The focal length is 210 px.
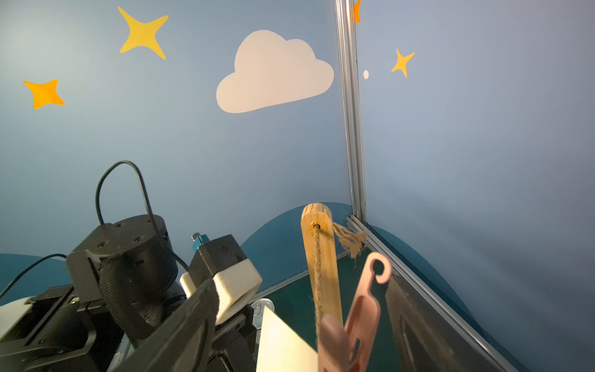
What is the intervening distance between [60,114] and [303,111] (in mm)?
493

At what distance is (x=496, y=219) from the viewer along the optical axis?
33.4cm

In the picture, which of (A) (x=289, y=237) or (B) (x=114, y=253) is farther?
(A) (x=289, y=237)

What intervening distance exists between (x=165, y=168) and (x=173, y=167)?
15 mm

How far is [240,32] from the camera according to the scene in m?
0.45

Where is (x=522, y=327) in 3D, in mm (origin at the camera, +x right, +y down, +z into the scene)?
(374, 239, 346)

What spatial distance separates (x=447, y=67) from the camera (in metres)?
0.34

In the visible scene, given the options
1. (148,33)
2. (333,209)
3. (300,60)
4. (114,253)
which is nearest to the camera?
(114,253)

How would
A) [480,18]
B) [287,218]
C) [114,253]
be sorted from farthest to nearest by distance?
[287,218] > [480,18] > [114,253]

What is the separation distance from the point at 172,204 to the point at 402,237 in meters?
0.59

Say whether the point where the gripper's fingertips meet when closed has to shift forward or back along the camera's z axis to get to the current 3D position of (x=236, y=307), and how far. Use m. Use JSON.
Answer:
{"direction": "forward", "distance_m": 0.060}

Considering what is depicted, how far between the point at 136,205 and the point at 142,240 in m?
0.39

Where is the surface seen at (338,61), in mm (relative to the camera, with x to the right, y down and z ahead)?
(107, -275, 546)

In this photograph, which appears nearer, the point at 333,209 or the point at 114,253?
the point at 114,253

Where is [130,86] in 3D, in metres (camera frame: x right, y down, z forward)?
(-0.335, -0.163, 0.413)

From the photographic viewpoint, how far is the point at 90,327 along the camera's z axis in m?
0.17

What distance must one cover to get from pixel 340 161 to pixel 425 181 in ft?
0.83

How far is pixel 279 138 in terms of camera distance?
0.55 meters

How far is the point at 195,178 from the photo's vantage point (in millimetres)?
507

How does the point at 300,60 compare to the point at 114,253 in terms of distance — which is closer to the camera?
the point at 114,253

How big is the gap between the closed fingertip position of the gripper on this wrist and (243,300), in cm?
8.4

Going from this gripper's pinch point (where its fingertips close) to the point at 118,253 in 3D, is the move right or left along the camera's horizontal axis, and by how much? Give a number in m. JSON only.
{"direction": "left", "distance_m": 0.139}

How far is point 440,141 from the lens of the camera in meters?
0.38

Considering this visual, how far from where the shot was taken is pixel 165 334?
2.54 inches

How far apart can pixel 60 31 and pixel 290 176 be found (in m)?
0.52

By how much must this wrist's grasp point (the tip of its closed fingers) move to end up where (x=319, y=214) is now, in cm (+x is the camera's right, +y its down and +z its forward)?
(1.8, -1.9, 8.5)

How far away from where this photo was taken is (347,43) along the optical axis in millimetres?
517
